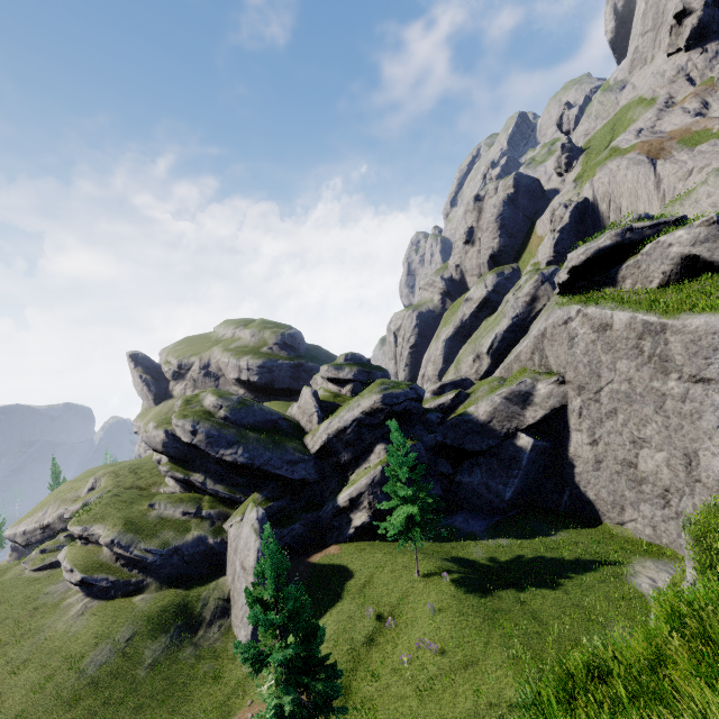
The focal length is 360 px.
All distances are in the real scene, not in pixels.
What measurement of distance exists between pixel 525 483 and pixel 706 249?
22596mm

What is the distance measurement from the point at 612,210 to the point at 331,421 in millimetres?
48244

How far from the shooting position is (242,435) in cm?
3406

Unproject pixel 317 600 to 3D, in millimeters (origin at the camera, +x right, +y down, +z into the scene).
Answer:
(-3047, 17428, 26000)

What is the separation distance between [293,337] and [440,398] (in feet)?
116

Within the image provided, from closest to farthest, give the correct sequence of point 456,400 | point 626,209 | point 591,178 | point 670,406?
point 670,406 → point 456,400 → point 626,209 → point 591,178

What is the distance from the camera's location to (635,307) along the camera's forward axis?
25.0 meters

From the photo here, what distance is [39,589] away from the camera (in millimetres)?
31188

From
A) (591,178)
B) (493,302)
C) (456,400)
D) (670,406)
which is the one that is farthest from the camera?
(493,302)

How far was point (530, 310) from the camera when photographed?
44.9 meters

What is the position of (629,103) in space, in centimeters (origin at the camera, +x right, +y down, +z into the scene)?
(5670, -5363, 7544)

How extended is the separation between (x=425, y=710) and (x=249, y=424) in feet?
83.2

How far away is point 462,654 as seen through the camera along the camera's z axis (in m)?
18.1

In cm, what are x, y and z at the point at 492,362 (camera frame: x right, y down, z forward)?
(1640, 35, 4428)

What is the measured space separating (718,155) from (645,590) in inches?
1868

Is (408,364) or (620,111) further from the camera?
(620,111)

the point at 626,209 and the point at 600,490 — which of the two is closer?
the point at 600,490

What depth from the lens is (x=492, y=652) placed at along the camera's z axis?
17.8 metres

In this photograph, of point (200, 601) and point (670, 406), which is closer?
point (670, 406)

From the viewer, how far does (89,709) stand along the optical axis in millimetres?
20703

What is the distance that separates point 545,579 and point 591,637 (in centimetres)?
518

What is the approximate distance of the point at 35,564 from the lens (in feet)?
116

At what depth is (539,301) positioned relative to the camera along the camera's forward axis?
45.0m
